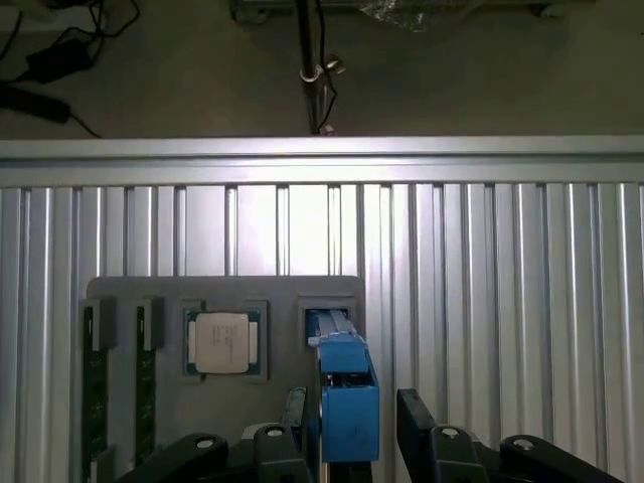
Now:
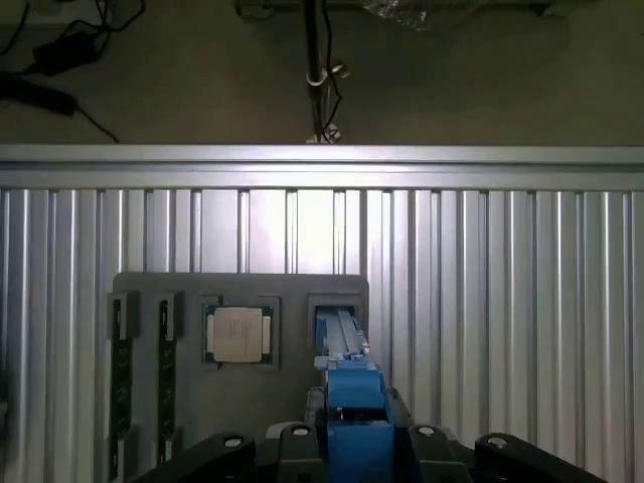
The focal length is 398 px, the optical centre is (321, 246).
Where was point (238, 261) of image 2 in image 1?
[226, 263]
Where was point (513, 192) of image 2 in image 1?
[521, 185]
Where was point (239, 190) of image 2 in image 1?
[227, 187]
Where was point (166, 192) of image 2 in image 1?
[148, 189]
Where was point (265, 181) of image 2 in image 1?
[253, 176]
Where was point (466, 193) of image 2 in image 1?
[470, 187]
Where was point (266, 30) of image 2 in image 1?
[261, 35]
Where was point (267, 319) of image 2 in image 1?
[253, 325]
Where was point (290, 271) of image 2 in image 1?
[282, 273]
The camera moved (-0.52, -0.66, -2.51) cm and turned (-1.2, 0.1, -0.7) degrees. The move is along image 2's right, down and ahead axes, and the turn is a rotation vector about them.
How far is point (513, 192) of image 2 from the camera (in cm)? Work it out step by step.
In image 1: (521, 185)
Lens distortion: small
Corrected for the turn = (521, 185) rotated by (1.2, -0.1, 0.7) degrees = (522, 179)
Shift in y = 179 - 192 = -13 px
Pixels from centre = 179 - 246 = -67 px
Depth = (focal length * move down - pixels from centre * move ahead) / shift = (398 * (-0.66) - (-67) * (-2.51)) / (-13) = (-262.68 - 168.17) / (-13) = -430.85 / (-13) = 33.1 cm
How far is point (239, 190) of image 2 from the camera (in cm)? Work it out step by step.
In image 1: (227, 187)
Lens distortion: small
Corrected for the turn = (227, 187) rotated by (1.2, -0.1, 0.7) degrees = (227, 177)
Shift in y = 177 - 190 = -13 px
Pixels from centre = 177 - 246 = -69 px
Depth = (focal length * move down - pixels from centre * move ahead) / shift = (398 * (-0.66) - (-69) * (-2.51)) / (-13) = (-262.68 - 173.19) / (-13) = -435.87 / (-13) = 33.5 cm
